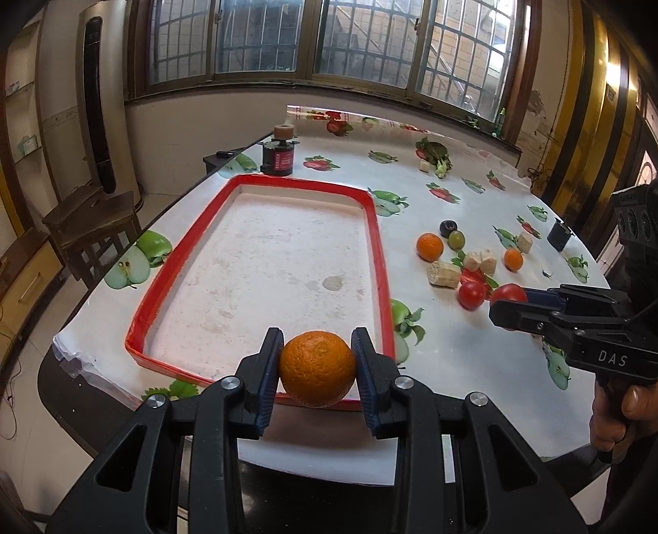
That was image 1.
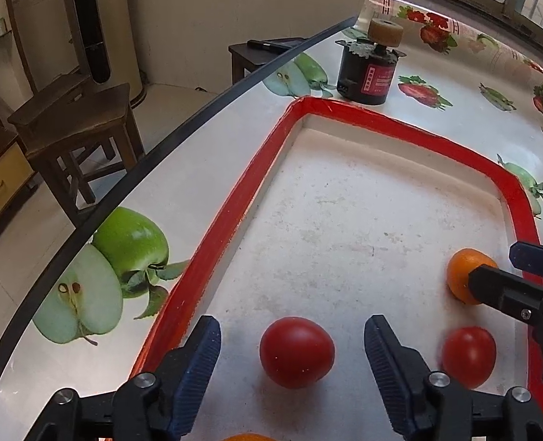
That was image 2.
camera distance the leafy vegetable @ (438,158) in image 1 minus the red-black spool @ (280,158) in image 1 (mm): 180
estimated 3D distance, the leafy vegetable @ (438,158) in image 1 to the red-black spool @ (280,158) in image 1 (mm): 448
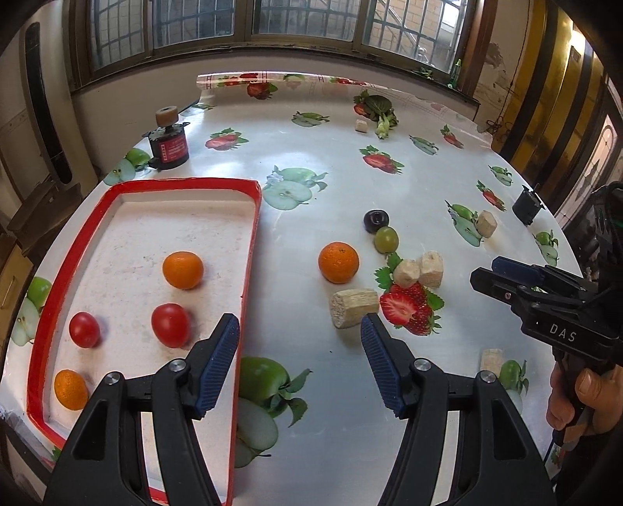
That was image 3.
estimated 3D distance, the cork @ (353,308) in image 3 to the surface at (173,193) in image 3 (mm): 237
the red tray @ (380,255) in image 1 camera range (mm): 258
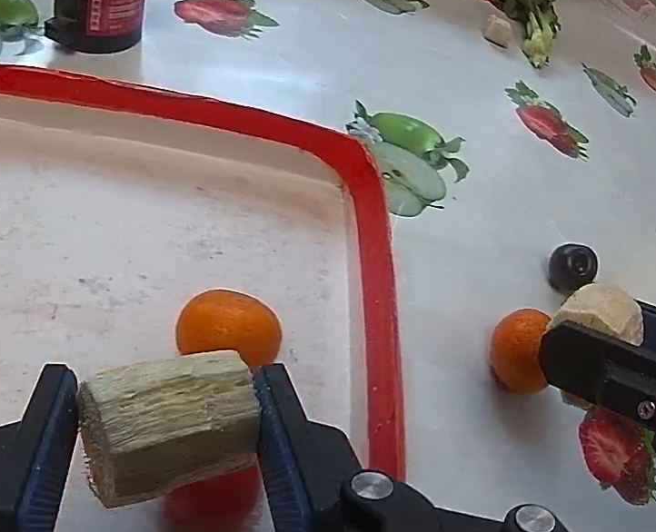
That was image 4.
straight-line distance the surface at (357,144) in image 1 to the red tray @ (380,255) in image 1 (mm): 504
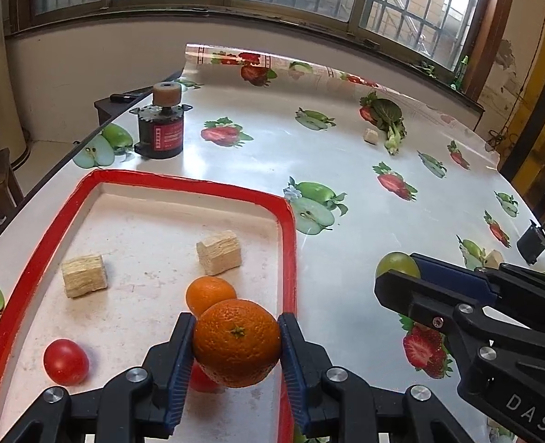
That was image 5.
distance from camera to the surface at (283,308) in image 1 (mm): 226
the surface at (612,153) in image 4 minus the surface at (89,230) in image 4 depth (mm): 220
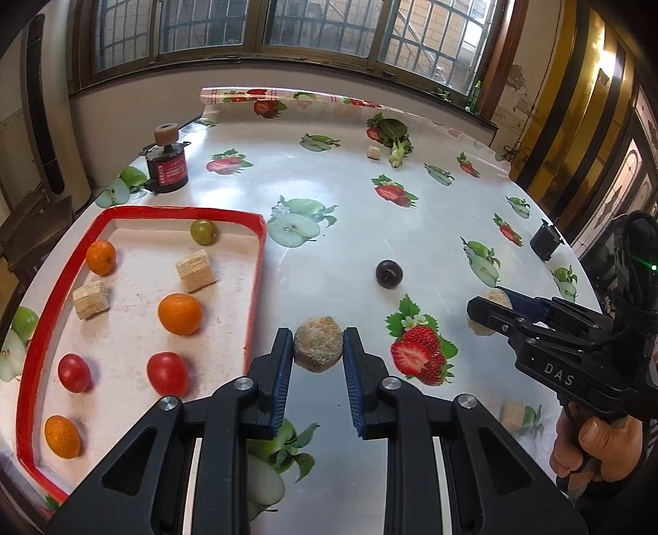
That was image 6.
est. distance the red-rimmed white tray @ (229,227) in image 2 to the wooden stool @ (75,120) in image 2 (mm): 948
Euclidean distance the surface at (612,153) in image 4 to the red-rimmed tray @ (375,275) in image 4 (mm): 324
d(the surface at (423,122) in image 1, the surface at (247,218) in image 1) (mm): 1334
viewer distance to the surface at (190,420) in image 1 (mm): 62
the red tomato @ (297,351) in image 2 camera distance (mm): 110
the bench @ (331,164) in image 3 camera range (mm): 339
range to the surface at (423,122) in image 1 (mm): 1160
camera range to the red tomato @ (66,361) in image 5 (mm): 124
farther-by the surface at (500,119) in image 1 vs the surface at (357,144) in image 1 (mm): 392
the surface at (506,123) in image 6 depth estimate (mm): 951
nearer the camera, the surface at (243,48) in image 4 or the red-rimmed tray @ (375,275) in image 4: red-rimmed tray @ (375,275) in image 4
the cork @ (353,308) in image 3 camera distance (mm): 175
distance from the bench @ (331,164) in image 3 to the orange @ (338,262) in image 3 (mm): 201
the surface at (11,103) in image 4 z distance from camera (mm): 231
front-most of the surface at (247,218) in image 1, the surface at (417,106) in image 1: surface at (247,218) in image 1
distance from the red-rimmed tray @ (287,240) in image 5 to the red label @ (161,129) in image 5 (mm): 193
